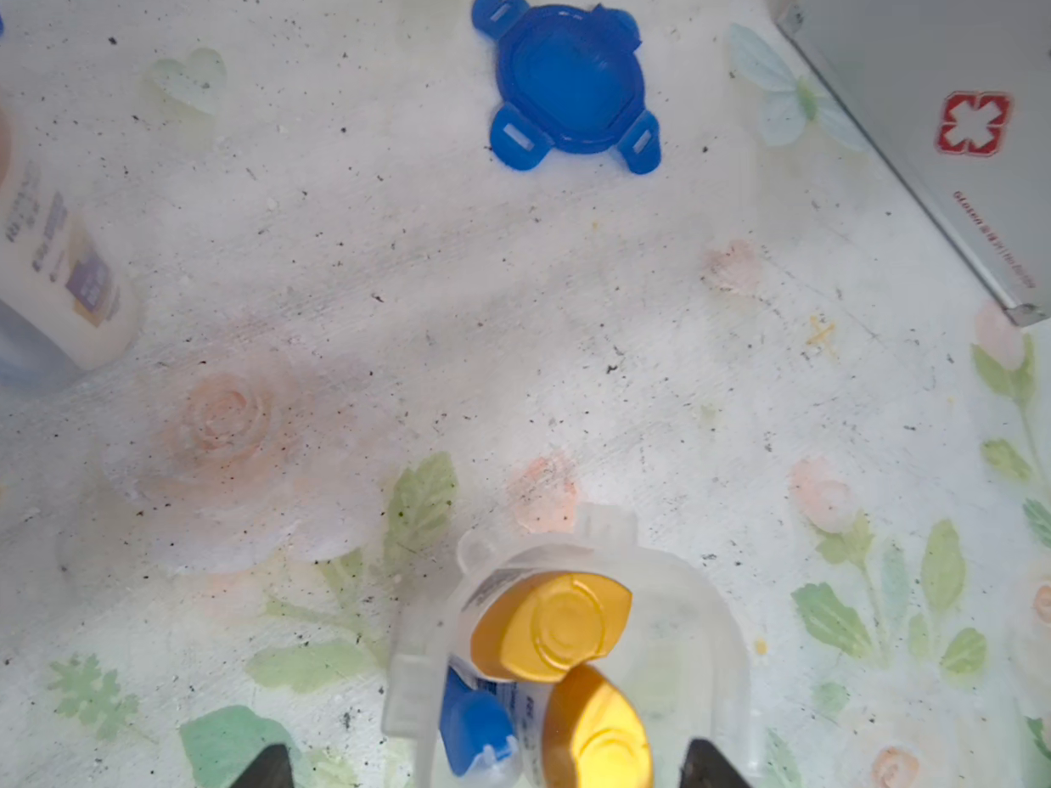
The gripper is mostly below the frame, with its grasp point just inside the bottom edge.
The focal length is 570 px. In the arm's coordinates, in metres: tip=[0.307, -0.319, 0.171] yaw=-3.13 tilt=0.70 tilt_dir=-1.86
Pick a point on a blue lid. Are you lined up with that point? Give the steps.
Blue lid: at (565, 52)
Going straight down, the gripper lands at: (408, 656)
Offset right in the picture ≈ 0.084 m
Offset up in the picture ≈ 0.306 m
Picture right, in the arm's axes = (cos(yaw), sin(yaw)) = (cos(-3.13), sin(-3.13)) = (-1.000, -0.012)
Picture up, in the arm's axes = (-sin(yaw), cos(yaw)) = (0.012, -1.000)
Move = offset right * picture right + offset up * picture up = 0.084 * (-1.000, -0.012) + 0.306 * (0.012, -1.000) = (-0.080, -0.307) m
New position = tip + move = (0.307, -0.319) + (-0.080, -0.307) = (0.227, -0.626) m
Distance to move = sqrt((-0.080)^2 + (-0.307)^2) = 0.317 m
Lined up (within 0.02 m)? 0.317 >= 0.02, so no
